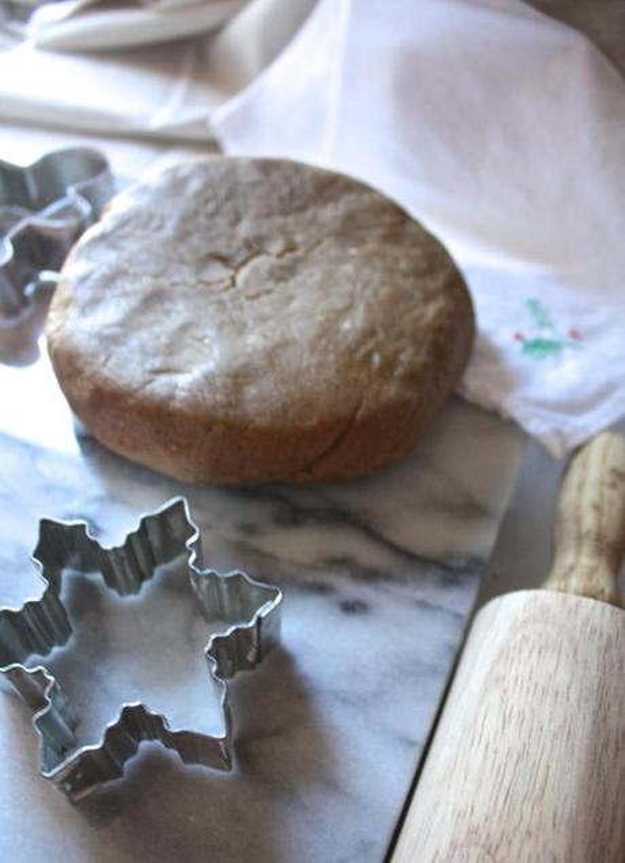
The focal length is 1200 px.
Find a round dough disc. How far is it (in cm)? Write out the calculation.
Position in the image: (258, 326)
Endpoints: (50, 318), (470, 330)
Size in the image = √((470 - 50)² + (330 - 318)²) = 420 px
Physical size ≈ 16.0 cm
Depth = focal length × physical size / size in the image = 1200 × 16.0 / 420 = 45.7 cm
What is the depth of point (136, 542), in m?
0.43
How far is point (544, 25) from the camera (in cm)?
52.6
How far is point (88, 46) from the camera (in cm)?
65.4
